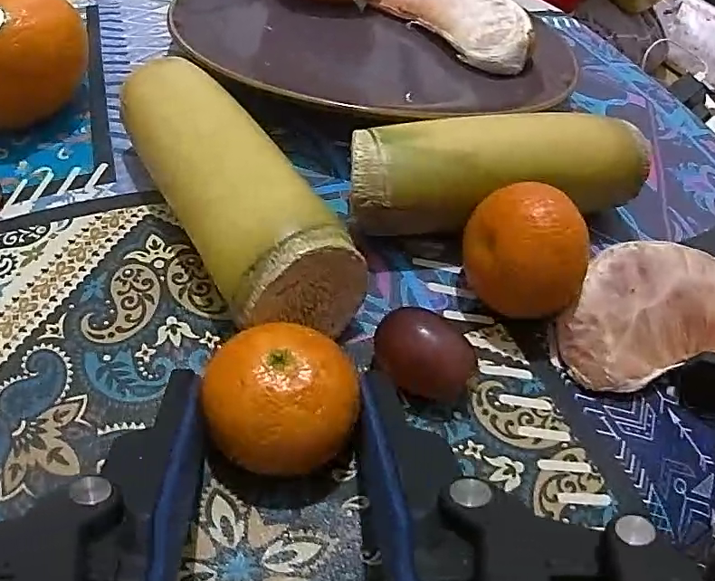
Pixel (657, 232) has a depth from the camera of 0.201 m.
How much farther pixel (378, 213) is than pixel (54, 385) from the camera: 0.031 m.
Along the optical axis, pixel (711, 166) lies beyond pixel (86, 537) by 0.180 m.
